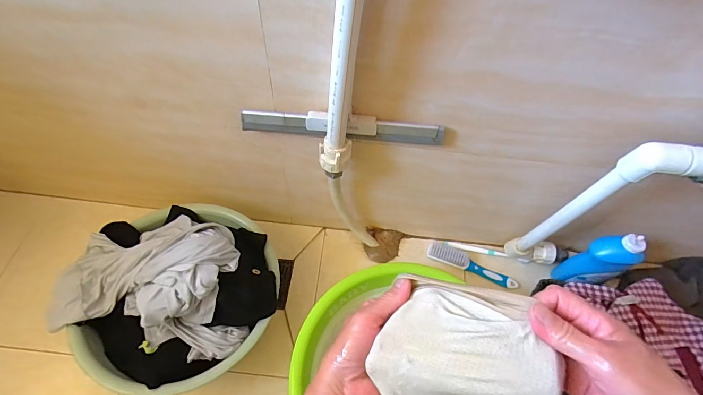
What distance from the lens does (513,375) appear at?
271mm

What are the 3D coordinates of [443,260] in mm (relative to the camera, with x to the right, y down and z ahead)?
(192, 132, 740)

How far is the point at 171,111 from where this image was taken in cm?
54.5

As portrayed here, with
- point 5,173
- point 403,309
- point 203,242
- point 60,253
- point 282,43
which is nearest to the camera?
point 403,309

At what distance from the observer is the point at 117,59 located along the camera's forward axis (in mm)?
480

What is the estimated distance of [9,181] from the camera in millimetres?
798

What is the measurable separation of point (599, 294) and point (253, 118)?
0.677 metres

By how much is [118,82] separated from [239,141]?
0.183 m

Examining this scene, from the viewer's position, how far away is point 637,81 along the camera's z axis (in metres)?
0.428

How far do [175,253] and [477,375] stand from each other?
1.382ft

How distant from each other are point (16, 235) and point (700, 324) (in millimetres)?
1298

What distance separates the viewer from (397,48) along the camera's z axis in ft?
1.359

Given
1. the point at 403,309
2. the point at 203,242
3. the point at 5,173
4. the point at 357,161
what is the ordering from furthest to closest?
the point at 5,173 > the point at 357,161 > the point at 203,242 > the point at 403,309

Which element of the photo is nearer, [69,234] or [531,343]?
[531,343]

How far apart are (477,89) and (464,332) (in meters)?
0.302

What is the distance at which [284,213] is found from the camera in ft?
2.494

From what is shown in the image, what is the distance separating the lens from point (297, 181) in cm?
65.0

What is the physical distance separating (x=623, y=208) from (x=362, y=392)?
602mm

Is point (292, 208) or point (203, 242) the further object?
point (292, 208)

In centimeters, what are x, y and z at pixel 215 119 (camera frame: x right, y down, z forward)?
(-20.6, -11.9, 54.0)

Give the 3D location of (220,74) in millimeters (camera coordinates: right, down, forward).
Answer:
(-175, -165, 475)

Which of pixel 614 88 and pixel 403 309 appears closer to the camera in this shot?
pixel 403 309

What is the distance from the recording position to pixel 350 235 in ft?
2.519
